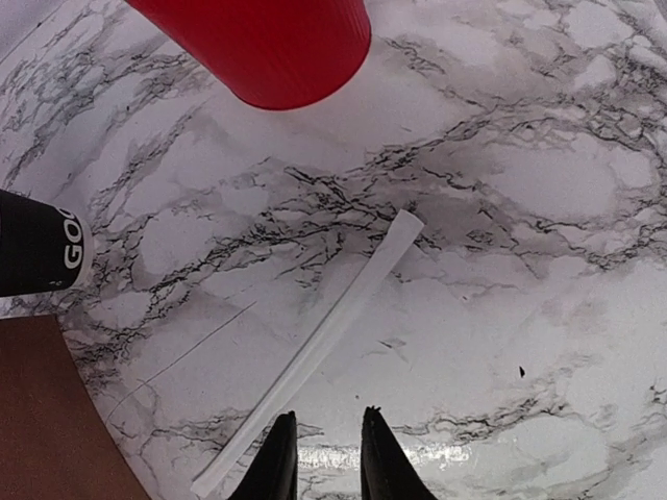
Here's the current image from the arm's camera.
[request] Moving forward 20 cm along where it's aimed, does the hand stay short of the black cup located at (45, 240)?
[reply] Nope
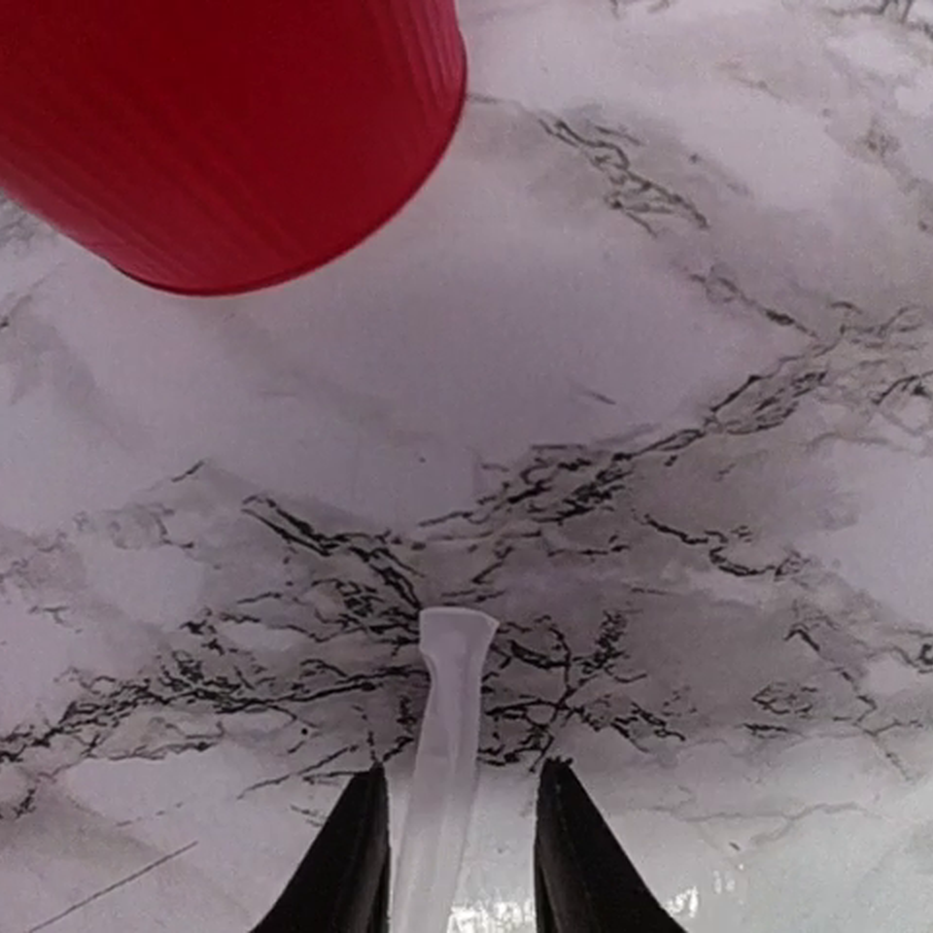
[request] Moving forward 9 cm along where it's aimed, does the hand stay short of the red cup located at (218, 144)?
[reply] Nope
